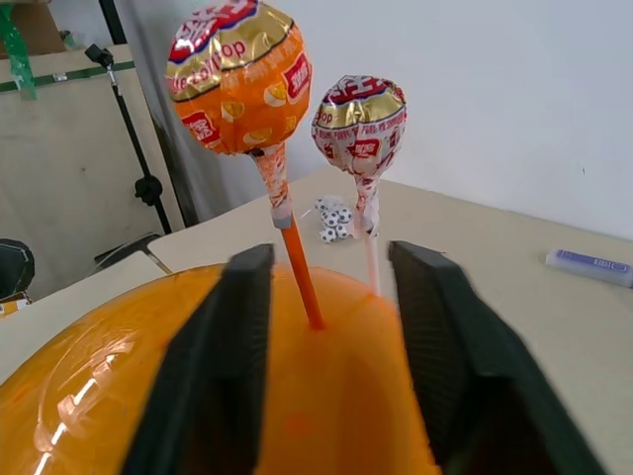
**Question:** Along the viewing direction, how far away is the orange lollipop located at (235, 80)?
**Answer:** 0.094 meters

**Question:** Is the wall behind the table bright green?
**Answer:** No, it's white.

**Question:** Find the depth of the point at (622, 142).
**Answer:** 0.421 meters

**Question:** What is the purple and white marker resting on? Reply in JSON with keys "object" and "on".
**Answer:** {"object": "marker", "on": "table"}

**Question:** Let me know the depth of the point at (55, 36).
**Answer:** 0.864 meters

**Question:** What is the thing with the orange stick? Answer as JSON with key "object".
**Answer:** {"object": "lollipop"}

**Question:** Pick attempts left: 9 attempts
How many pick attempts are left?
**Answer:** 9 attempts

